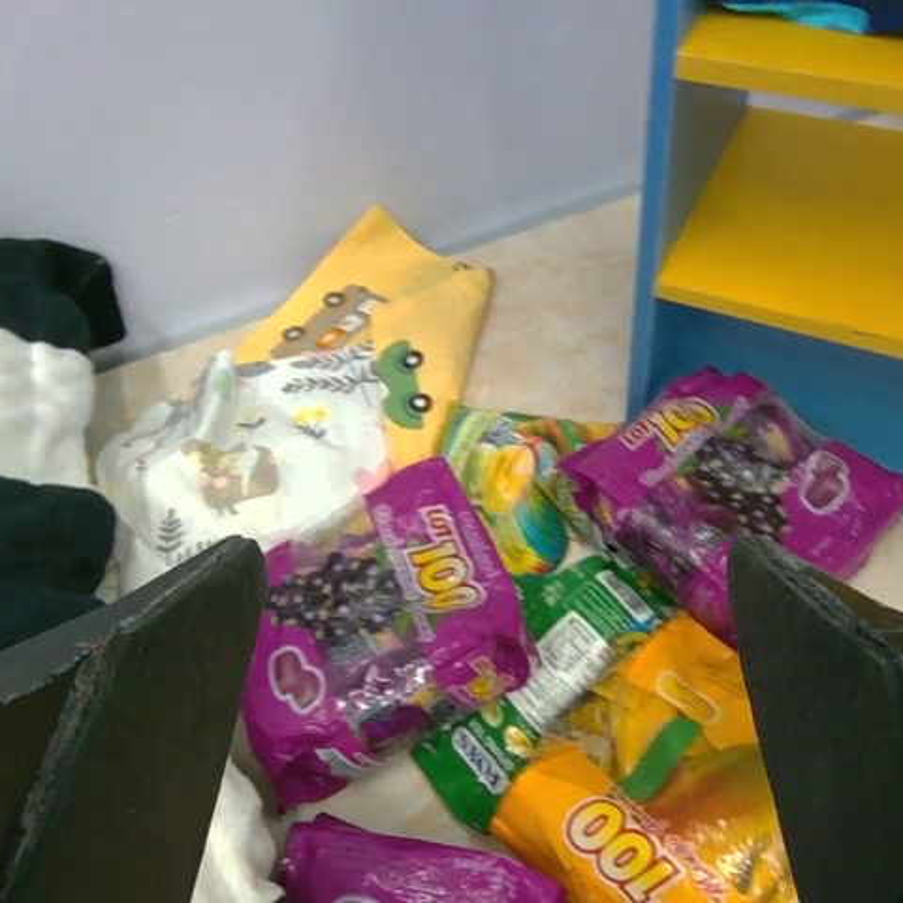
Input: Quick check: is the orange candy bag at (633, 817) more than 30 centimetres away from the fingertips on the gripper, as the crow flies? Return a boolean.
Output: false
Input: With respect to the orange candy bag at (633, 817), is the purple bag at (396, 644) on the right or the left as seen in the photo?
Output: left
Input: Considering only the image's vertical axis, to reach the purple bag at (396, 644), which way does the orange candy bag at (633, 817) need to move?
Output: up
Input: Advancing 24 centimetres: do the gripper fingertips stop short of the purple bag at (396, 644)? Return a boolean.
Output: false
